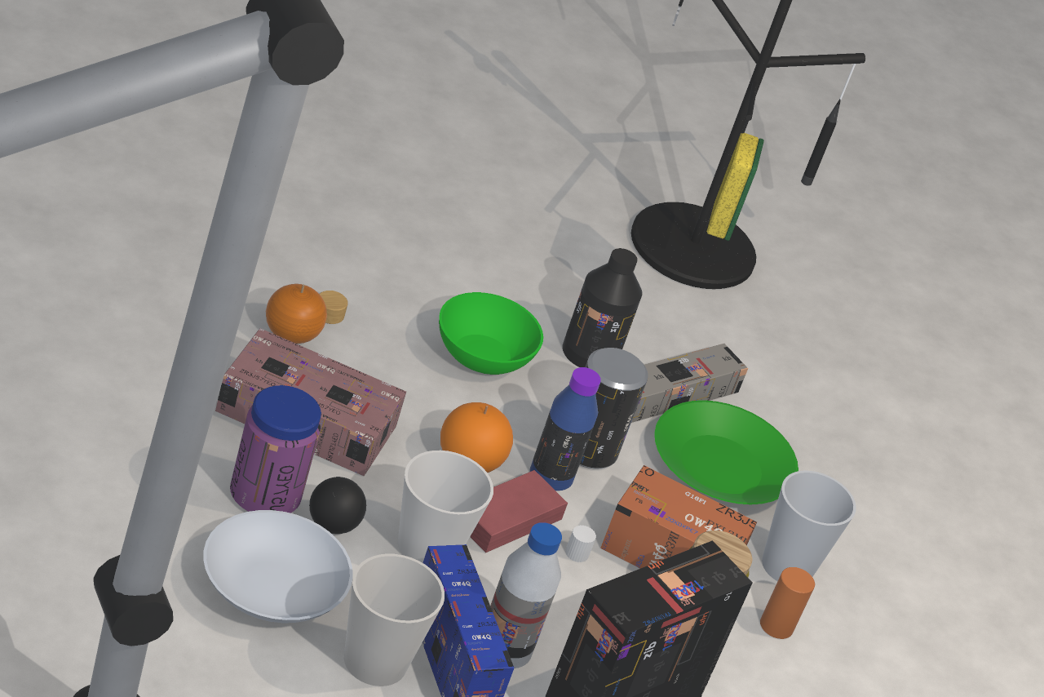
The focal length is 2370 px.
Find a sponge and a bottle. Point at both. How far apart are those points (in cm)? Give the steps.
Sponge: pixel (735, 186), depth ~ 260.0 cm
Bottle: pixel (568, 430), depth ~ 244.4 cm
Offset across the image ~ 32.2 cm
Depth offset = 260.0 - 244.4 = 15.6 cm
Total distance = sqrt(offset across the image**2 + depth offset**2) = sqrt(32.2**2 + 15.6**2) = 35.8 cm
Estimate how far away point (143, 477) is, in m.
1.898
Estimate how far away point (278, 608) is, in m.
2.262
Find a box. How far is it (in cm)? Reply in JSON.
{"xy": [333, 386], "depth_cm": 245.5}
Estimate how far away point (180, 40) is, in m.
1.619
